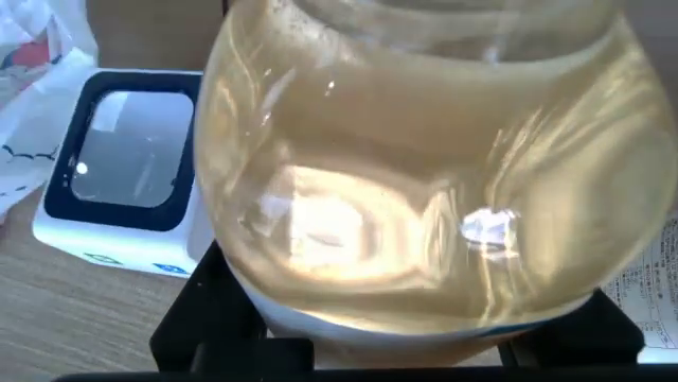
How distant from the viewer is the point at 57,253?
240 mm

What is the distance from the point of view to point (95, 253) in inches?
7.80
